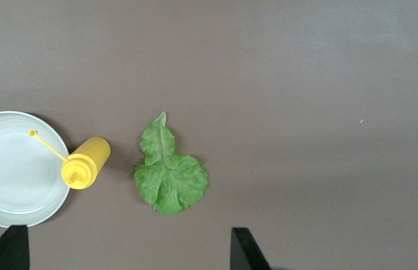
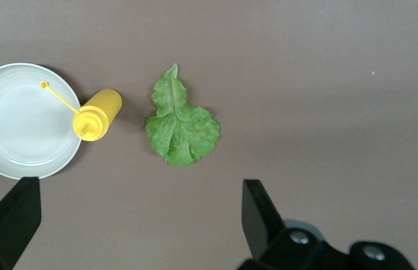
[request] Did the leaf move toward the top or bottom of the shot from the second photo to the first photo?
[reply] bottom
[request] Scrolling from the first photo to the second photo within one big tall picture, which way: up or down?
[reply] down
